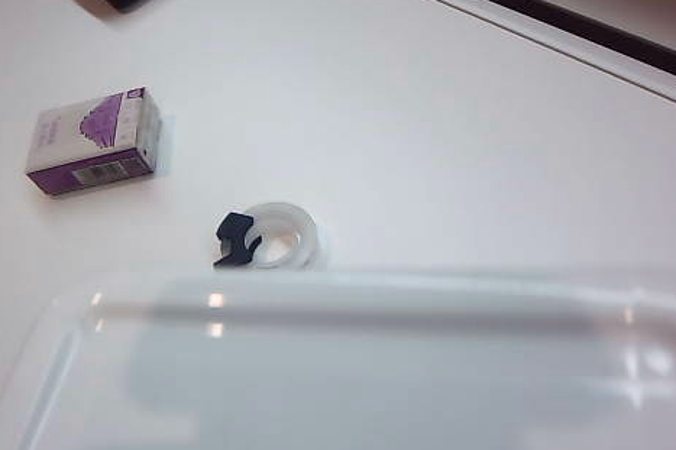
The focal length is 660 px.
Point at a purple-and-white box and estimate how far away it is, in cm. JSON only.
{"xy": [103, 141], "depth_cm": 39.0}
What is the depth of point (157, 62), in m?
0.472
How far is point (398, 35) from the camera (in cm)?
40.6
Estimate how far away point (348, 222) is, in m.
0.334
